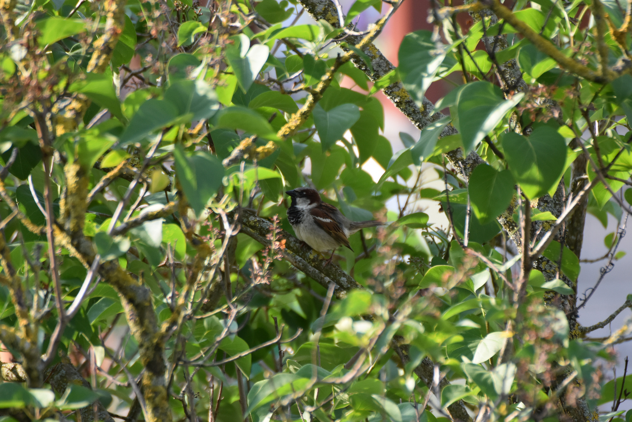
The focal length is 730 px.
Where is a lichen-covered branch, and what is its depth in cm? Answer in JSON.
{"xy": [298, 255], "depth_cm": 108.1}
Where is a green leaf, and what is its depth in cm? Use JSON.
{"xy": [419, 63], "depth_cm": 71.9}
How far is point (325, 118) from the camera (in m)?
0.873
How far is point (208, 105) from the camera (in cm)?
58.4
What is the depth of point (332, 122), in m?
0.867
